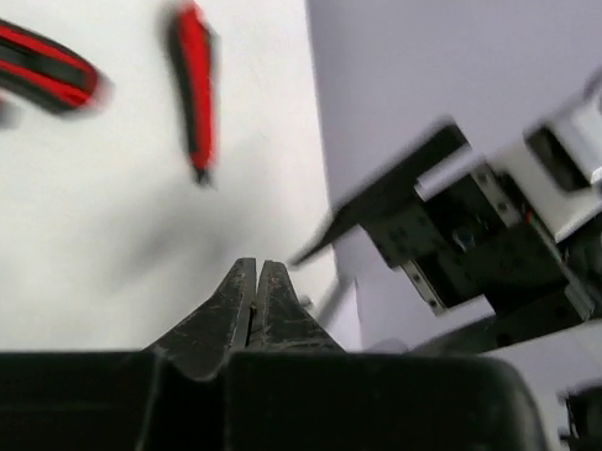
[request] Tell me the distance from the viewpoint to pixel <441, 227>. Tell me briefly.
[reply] Around 31.7 cm.
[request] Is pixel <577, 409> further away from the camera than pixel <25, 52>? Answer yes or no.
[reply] Yes
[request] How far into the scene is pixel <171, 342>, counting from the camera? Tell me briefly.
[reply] 8.5 cm.
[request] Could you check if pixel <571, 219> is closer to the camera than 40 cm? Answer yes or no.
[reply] Yes
